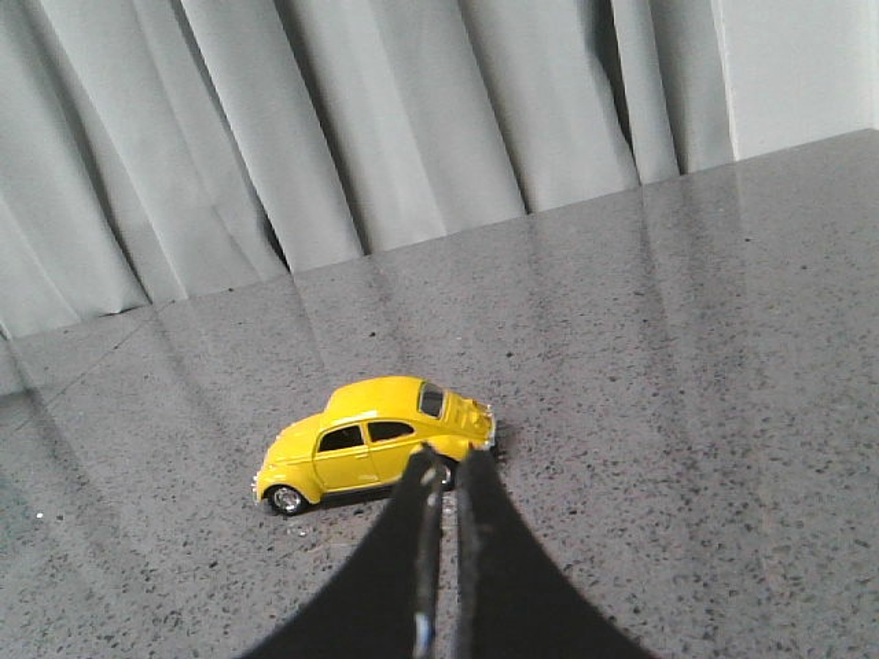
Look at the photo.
How far left or right should I steer the arm to line up with the car?
Options: right 4 centimeters | left 4 centimeters
Answer: left 4 centimeters
Would a 8 centimeters advance of the TCP along its approach vector fall short of the car?
Options: Yes | No
Answer: Yes
